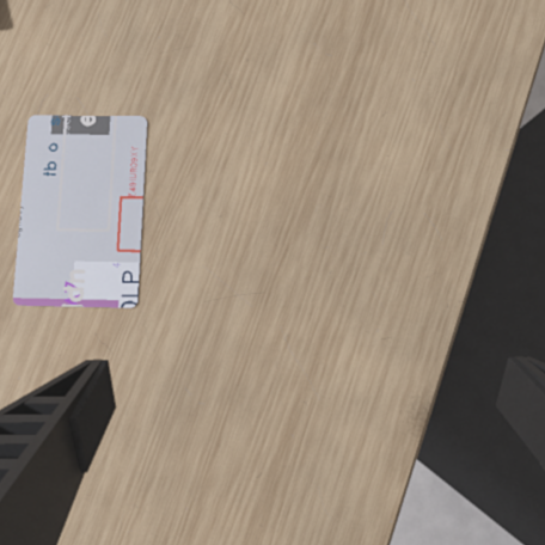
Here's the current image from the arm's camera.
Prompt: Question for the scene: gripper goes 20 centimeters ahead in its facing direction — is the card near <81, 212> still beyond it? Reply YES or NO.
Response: NO

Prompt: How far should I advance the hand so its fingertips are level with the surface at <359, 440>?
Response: 6.5 centimeters

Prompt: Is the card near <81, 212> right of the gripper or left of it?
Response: Left

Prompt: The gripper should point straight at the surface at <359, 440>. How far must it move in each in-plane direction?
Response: 3.3 centimeters right and 7.6 centimeters down

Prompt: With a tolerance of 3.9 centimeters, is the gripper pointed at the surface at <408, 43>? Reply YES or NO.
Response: NO

